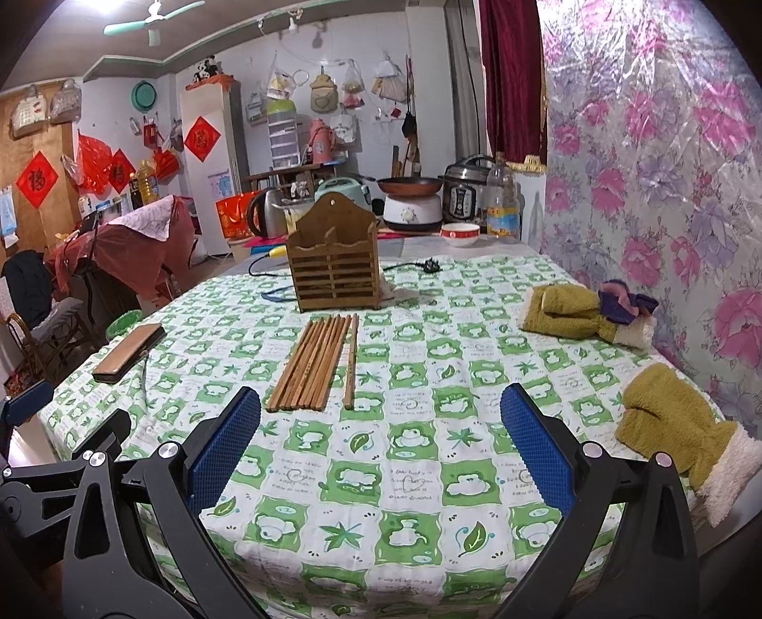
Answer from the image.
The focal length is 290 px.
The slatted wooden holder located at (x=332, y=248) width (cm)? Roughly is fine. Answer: 15 centimeters
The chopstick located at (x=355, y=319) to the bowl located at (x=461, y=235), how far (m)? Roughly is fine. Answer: 0.51 meters
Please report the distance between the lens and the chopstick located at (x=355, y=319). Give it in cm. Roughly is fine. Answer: 46 centimeters
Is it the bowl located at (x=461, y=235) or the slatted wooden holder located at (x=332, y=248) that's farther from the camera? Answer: the bowl
